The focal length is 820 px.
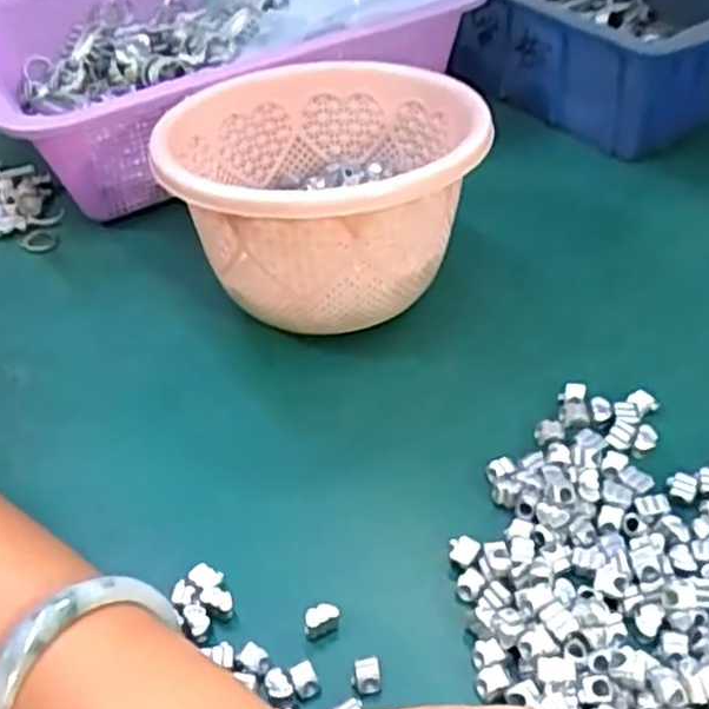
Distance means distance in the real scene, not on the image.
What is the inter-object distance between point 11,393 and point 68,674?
21.8 cm

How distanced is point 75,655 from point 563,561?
6.79 inches

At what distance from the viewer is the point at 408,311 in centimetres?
41.2

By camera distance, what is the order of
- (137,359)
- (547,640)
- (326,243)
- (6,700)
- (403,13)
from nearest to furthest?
1. (6,700)
2. (547,640)
3. (326,243)
4. (137,359)
5. (403,13)

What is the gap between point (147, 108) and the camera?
0.429 meters

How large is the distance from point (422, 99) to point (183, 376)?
183mm

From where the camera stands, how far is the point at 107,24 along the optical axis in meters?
0.578

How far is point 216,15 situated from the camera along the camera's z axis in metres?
0.601

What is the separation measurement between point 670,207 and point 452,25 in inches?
6.92

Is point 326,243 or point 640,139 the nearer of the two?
point 326,243

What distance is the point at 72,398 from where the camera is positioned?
38.3 centimetres

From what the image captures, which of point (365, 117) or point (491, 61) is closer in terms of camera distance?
point (365, 117)

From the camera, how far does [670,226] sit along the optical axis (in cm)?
45.9

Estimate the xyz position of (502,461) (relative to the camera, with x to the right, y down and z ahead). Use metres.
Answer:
(0.059, 0.044, 0.331)

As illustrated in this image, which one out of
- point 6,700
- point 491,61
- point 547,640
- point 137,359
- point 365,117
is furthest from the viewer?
point 491,61

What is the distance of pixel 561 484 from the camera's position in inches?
12.41

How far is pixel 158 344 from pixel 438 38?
0.273 meters

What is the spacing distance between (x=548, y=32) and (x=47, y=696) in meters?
0.461

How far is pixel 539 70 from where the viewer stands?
53.8 cm

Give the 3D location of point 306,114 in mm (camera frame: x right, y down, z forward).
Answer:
(-26, -125, 444)

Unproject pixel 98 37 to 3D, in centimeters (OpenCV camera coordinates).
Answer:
(-17.4, -21.3, 56.7)

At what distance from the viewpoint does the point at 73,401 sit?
381 millimetres

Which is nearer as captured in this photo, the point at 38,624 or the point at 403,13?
the point at 38,624
